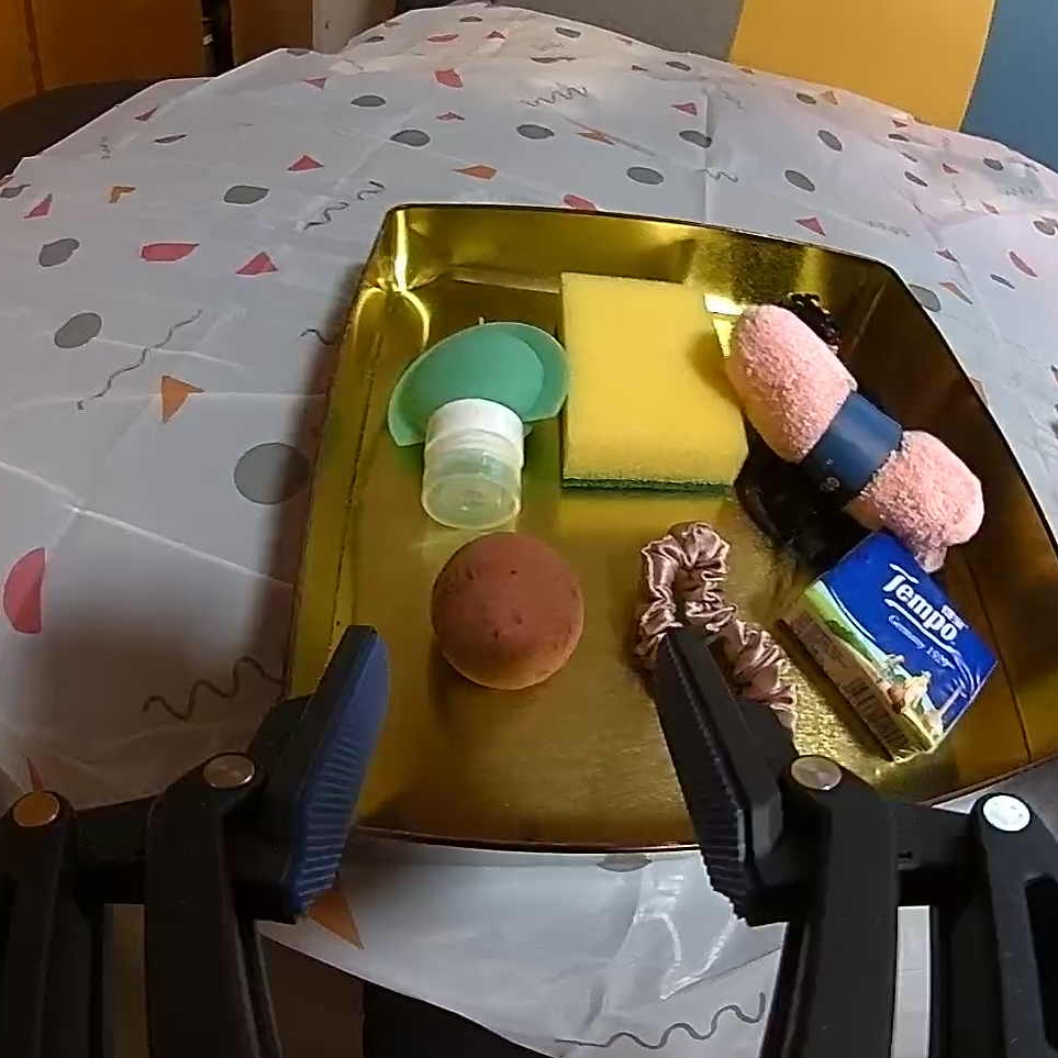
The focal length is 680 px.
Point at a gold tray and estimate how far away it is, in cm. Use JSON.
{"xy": [1020, 486], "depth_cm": 22.9}
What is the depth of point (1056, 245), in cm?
54.1
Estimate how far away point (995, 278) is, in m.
0.490
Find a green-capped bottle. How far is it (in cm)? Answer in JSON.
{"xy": [476, 420], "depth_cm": 23.7}
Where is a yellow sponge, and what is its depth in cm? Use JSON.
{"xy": [646, 398], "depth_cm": 25.4}
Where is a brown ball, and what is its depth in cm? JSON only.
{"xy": [505, 612], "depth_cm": 17.4}
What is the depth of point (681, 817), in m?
0.187
